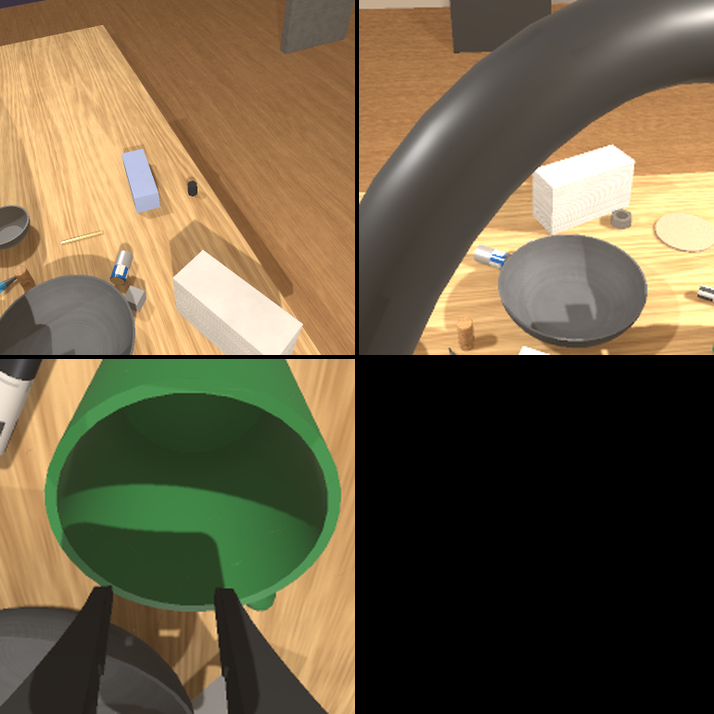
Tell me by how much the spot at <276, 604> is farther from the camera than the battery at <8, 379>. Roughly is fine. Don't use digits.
Eleven centimetres.
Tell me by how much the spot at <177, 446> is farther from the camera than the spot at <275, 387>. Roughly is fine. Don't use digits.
Eleven centimetres.
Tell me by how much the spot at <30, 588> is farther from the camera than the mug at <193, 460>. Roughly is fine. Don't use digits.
Eight centimetres.
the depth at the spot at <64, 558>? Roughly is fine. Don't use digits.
Twenty-six centimetres.
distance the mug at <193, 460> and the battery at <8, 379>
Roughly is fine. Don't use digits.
Eight centimetres.
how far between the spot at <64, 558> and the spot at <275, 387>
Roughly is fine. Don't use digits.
Nineteen centimetres.
